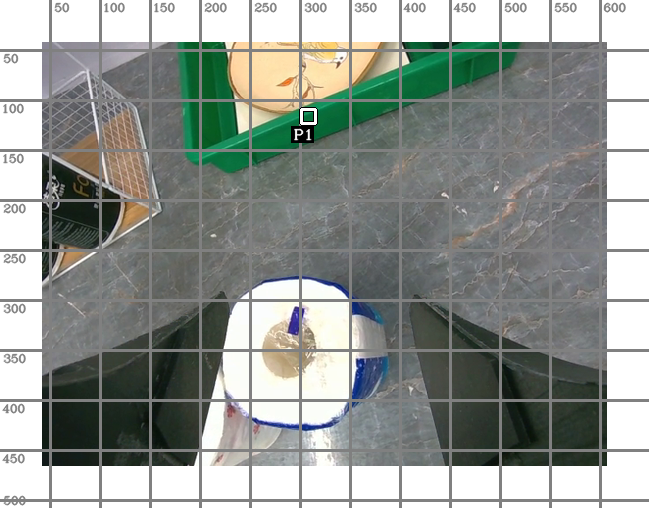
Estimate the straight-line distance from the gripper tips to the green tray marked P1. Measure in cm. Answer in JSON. {"estimate_cm": 25.2}
